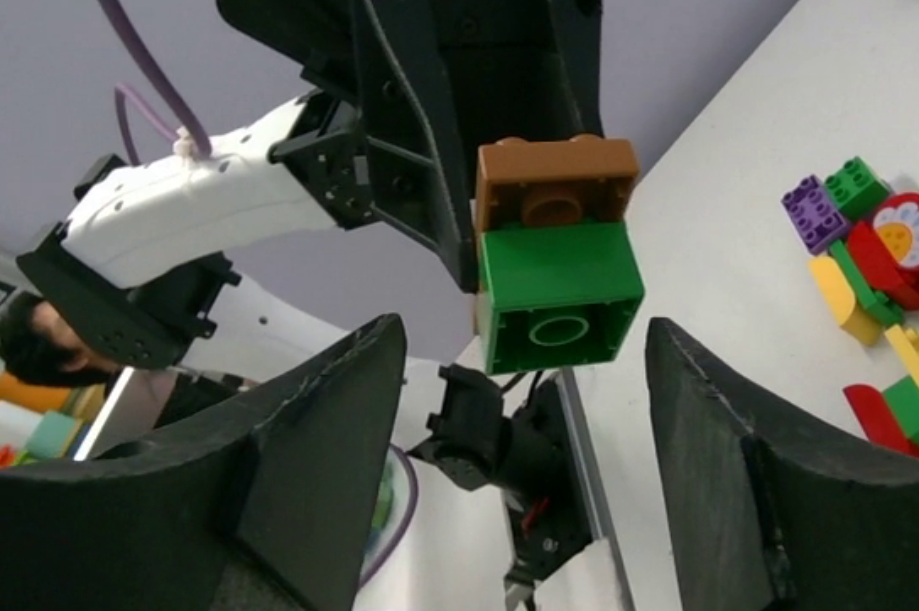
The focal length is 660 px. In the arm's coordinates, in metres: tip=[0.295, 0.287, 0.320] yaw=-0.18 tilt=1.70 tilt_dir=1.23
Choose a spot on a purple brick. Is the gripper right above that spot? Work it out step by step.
Purple brick: pixel (813, 211)
Spot straight below the gripper: (523, 328)
Gap right in the image ≈ -0.003 m
Gap up in the image ≈ 0.282 m
Image right, in the arm's axes = (cos(yaw), sin(yaw)) = (cos(-0.18), sin(-0.18)) = (0.984, -0.179)
Image up, in the arm's axes = (-sin(yaw), cos(yaw)) = (0.179, 0.984)
Move = gap right × image right + gap up × image up = -0.003 × (0.984, -0.179) + 0.282 × (0.179, 0.984) = (0.048, 0.278) m
Goal = tip + move = (0.295, 0.287) + (0.048, 0.278) = (0.343, 0.565) m
Length of the move = √(0.048² + 0.278²) = 0.282 m
Lined up (within 0.02 m)? 0.282 ≥ 0.02, so no
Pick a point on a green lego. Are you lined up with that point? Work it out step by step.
Green lego: pixel (561, 287)
Spot straight below the gripper: (523, 328)
Gap right in the image ≈ 0.018 m
Gap up in the image ≈ -0.005 m (measured parallel to the ground, though from here the point appears above the landing spot)
Image right, in the arm's axes = (cos(yaw), sin(yaw)) = (cos(-0.18), sin(-0.18)) = (0.984, -0.179)
Image up, in the arm's axes = (-sin(yaw), cos(yaw)) = (0.179, 0.984)
Move = gap right × image right + gap up × image up = 0.018 × (0.984, -0.179) + (-0.005) × (0.179, 0.984) = (0.017, -0.008) m
Goal = tip + move = (0.295, 0.287) + (0.017, -0.008) = (0.312, 0.279) m
Length of the move = √(0.017² + (-0.008)²) = 0.019 m
Lined up (within 0.02 m)? 0.019 < 0.02, so yes
